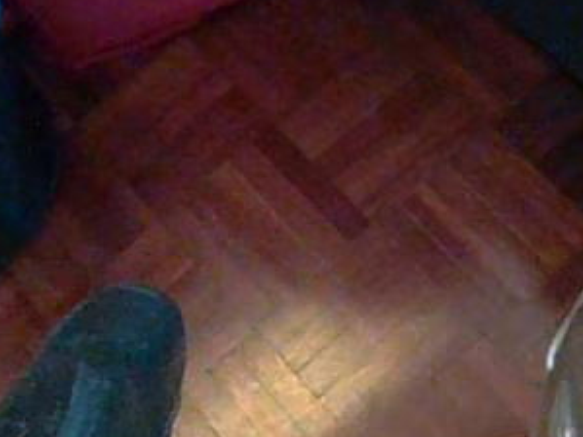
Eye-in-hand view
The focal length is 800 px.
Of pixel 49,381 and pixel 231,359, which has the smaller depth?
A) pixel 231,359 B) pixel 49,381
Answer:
B
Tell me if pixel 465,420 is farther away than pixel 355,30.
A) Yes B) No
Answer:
B
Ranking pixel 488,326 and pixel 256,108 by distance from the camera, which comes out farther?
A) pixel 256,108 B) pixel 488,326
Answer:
A
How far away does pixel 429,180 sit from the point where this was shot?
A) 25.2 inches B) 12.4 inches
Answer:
A
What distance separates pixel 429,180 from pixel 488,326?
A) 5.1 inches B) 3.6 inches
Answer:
A
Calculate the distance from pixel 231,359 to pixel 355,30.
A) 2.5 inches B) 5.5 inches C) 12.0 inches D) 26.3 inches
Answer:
C
